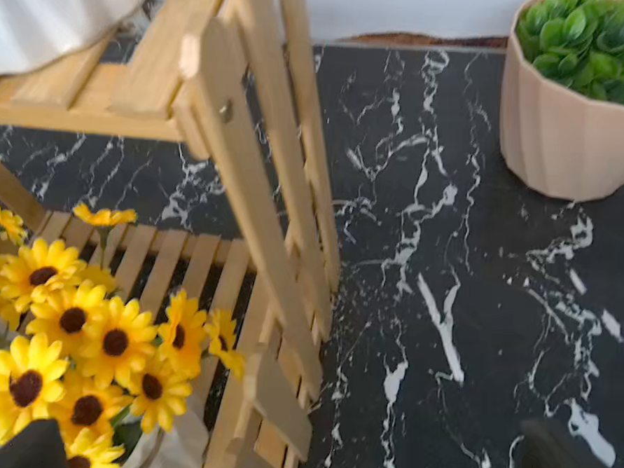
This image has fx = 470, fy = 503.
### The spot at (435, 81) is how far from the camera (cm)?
approx. 49.7 centimetres

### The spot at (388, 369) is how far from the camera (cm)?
approx. 36.6 centimetres

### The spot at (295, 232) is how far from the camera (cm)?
approx. 24.6 centimetres

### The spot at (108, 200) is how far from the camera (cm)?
approx. 47.0 centimetres

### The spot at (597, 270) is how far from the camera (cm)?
approx. 38.2 centimetres

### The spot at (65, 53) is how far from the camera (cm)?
approx. 13.8 centimetres

